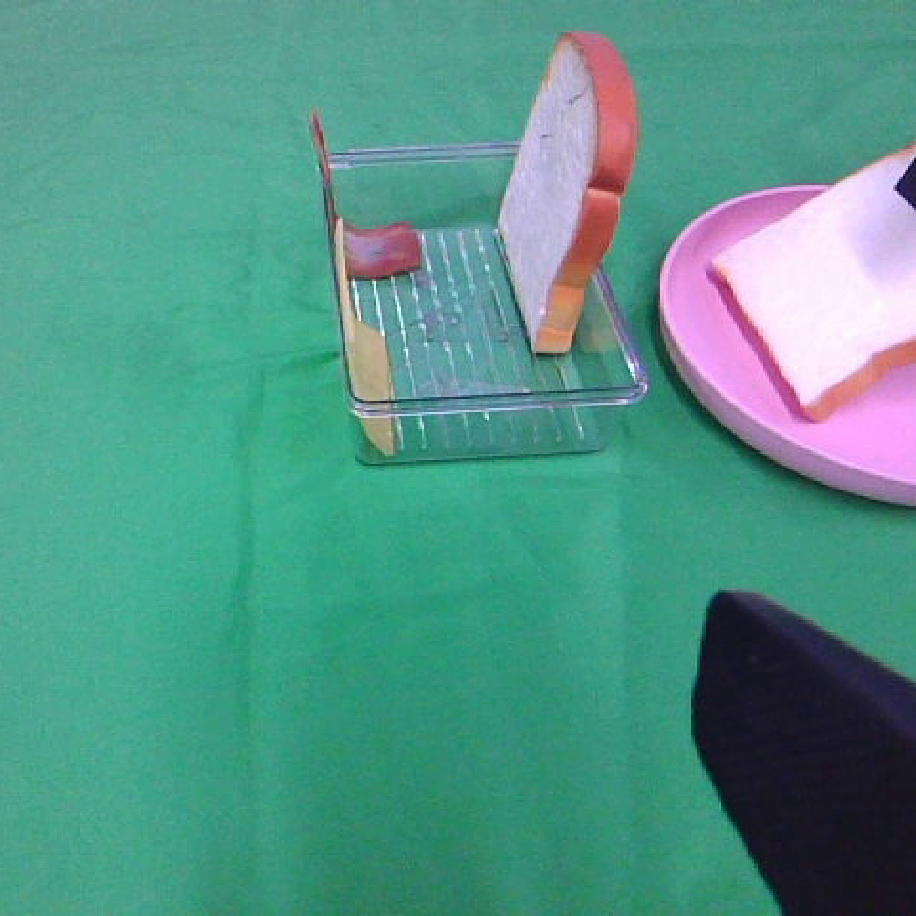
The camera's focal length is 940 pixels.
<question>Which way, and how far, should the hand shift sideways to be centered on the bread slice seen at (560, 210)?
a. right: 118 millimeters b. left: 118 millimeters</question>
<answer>a. right: 118 millimeters</answer>
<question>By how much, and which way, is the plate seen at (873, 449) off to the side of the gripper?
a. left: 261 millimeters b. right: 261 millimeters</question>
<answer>b. right: 261 millimeters</answer>
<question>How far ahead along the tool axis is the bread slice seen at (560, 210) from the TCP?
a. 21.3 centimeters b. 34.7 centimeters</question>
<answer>b. 34.7 centimeters</answer>
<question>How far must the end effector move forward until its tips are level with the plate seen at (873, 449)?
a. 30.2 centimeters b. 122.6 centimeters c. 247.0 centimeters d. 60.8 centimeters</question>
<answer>a. 30.2 centimeters</answer>
